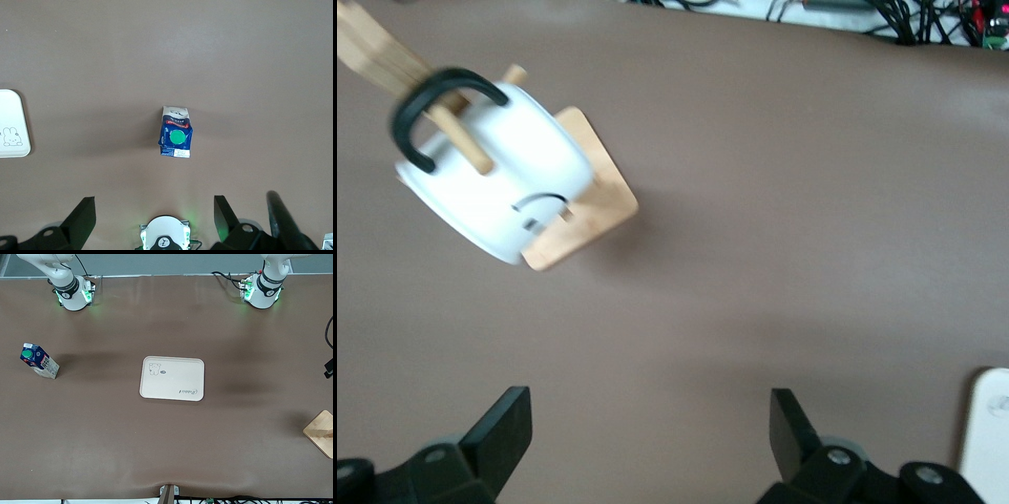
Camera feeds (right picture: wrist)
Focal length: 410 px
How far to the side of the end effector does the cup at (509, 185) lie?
Roughly 8.9 cm left for the cup at (509, 185).
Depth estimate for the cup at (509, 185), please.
Somewhere near 24.3 cm.
